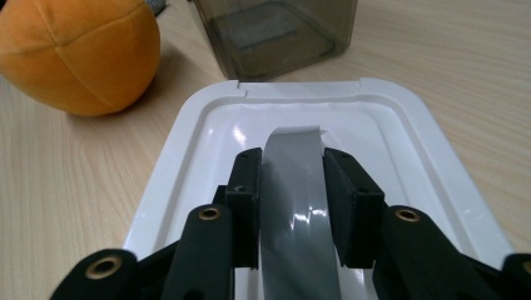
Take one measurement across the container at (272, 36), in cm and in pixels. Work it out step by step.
Physical size ≈ 12.8 cm
Opposite edges: (209, 40), (350, 40)
Size in the image = 350 - 209 = 141 px
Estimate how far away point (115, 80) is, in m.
0.212
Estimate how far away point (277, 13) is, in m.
0.206
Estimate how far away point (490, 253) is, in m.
0.123
